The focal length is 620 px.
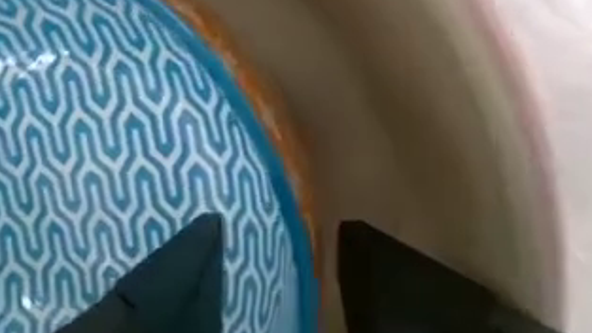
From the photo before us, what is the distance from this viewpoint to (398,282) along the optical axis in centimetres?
8.1

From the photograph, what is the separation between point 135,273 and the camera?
7.8cm

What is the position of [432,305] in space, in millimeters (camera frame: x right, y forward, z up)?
(15, 74, -16)

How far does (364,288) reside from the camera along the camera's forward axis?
0.295ft

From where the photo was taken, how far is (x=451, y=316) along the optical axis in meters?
0.07

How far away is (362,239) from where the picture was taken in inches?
3.74

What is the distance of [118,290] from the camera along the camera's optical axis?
7.3 cm

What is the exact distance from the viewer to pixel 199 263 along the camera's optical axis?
82 millimetres

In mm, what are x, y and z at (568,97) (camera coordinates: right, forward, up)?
(73, 175, 19)

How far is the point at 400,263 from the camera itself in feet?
0.28

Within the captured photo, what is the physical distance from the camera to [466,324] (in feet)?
0.23
